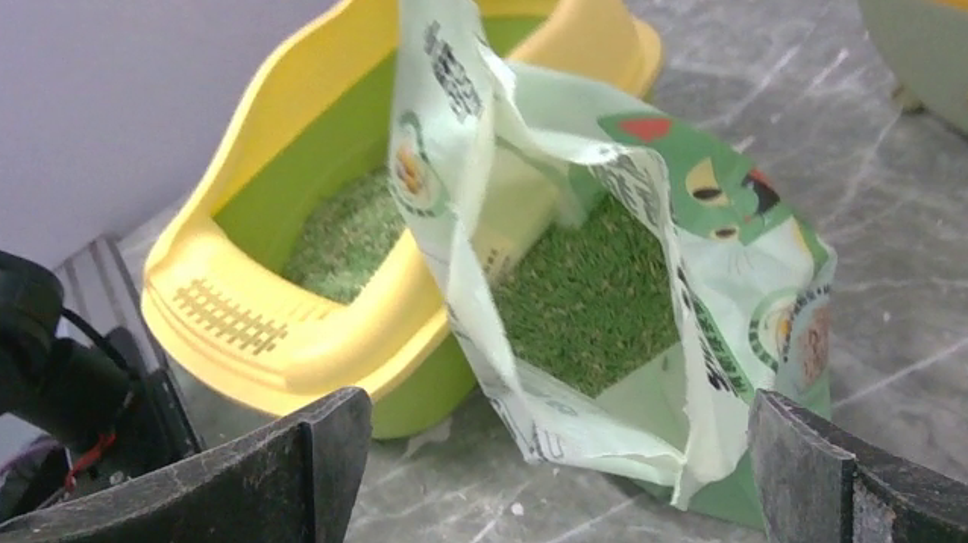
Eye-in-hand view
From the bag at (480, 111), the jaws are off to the right as seen in the photo.
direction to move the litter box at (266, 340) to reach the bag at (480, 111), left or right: right
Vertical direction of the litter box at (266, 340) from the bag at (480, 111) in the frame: down
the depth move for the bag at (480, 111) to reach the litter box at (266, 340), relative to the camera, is farther
